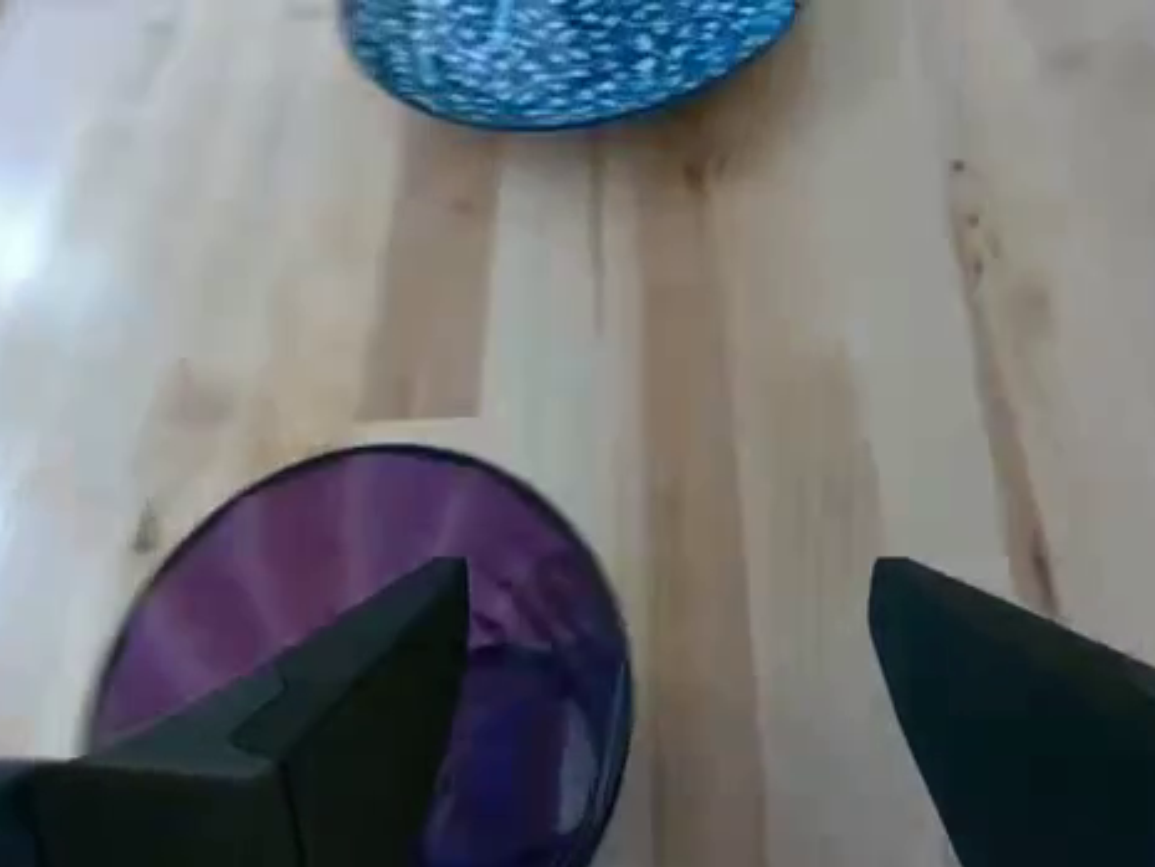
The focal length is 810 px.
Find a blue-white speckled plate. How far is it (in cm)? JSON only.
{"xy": [500, 63], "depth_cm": 35.4}
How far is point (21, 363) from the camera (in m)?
0.317
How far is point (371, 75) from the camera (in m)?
0.337
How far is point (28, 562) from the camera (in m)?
0.275
